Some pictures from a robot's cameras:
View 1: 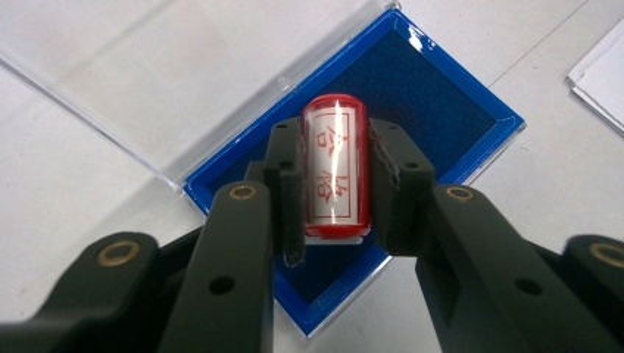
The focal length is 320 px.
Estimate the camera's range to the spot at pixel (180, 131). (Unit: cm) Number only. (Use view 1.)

16.0

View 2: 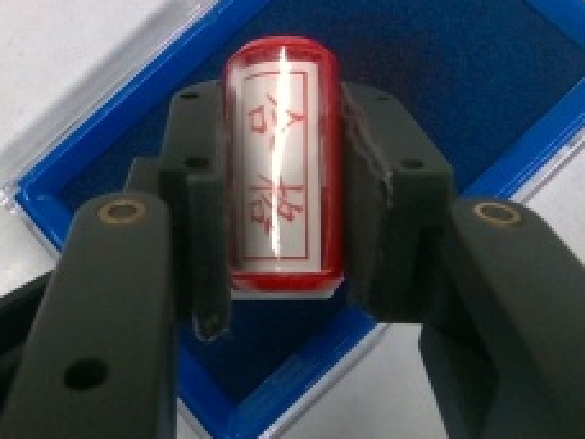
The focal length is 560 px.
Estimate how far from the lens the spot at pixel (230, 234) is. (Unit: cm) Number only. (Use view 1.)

6.5

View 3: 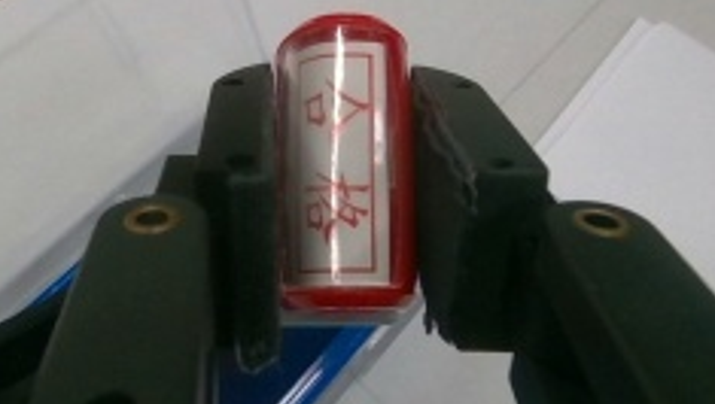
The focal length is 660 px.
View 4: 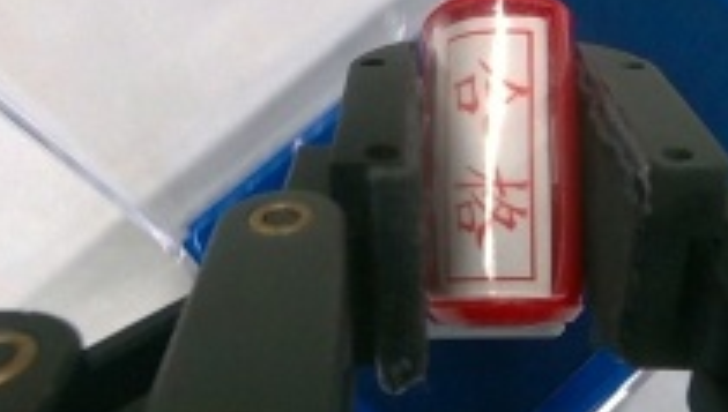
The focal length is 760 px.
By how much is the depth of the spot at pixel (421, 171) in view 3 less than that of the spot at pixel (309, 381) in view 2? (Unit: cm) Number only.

2.2

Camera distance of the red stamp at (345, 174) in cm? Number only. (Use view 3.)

10.2

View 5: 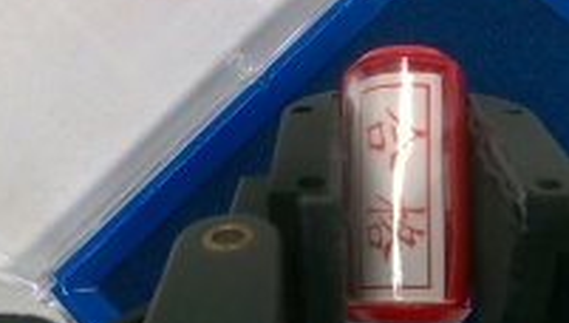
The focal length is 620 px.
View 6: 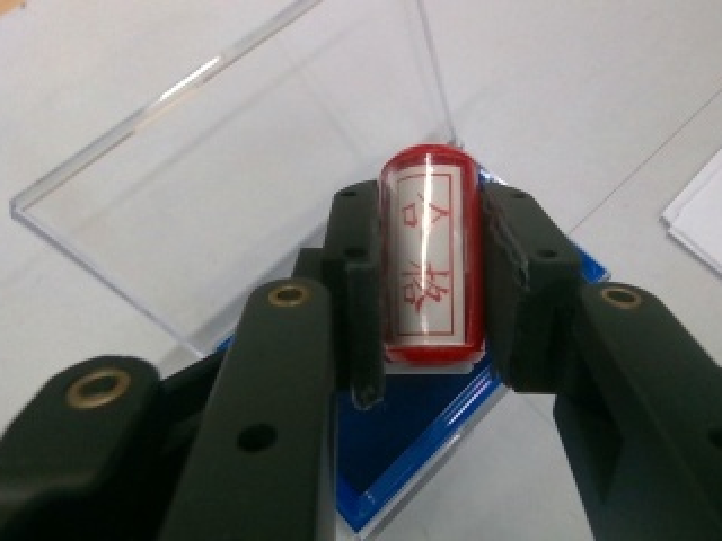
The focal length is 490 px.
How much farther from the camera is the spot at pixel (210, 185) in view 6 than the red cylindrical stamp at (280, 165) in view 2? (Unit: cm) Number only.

13.0

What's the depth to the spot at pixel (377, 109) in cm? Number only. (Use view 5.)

10.5

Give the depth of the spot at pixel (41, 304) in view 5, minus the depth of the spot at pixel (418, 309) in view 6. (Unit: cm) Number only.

5.8

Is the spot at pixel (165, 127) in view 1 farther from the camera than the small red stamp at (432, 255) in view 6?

Yes

